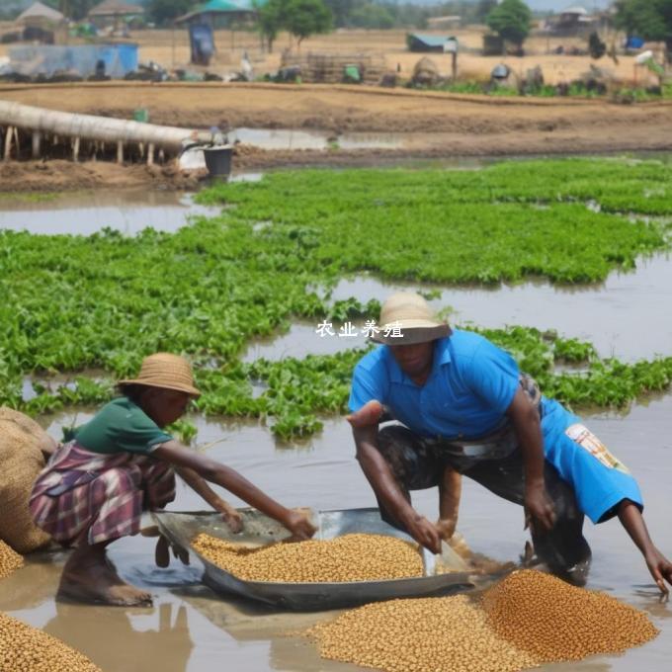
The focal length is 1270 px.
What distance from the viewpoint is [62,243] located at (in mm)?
15602

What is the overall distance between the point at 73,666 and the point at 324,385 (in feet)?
14.4

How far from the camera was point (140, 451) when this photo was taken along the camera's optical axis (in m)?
5.21

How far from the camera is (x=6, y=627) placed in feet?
14.6

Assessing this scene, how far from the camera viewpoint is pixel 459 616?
4.89m

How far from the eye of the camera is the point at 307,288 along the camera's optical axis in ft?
42.1

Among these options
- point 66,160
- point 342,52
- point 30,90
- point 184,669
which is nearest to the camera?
point 184,669

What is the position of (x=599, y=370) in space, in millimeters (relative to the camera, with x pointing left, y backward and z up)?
(-1845, -8867, -239)

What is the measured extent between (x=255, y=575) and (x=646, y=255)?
1049cm

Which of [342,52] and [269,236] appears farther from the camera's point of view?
[342,52]

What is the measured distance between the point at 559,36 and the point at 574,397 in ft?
233

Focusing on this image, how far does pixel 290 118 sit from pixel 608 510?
114ft

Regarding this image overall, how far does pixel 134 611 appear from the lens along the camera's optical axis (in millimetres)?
5316

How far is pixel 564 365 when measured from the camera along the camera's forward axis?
9.48 m

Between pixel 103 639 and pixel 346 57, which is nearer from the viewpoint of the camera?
pixel 103 639

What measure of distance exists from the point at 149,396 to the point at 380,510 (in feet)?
3.70

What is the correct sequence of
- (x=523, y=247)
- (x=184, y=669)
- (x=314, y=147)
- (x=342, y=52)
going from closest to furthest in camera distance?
1. (x=184, y=669)
2. (x=523, y=247)
3. (x=314, y=147)
4. (x=342, y=52)

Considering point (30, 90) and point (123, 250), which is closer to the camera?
point (123, 250)

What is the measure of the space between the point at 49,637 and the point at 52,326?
5.93 meters

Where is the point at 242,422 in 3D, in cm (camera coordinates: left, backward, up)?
(61, -827, -56)

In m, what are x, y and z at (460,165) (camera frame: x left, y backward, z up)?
(-2.91, -29.67, 4.00)

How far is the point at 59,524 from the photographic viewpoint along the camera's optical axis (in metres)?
5.34

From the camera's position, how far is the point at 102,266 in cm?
1352
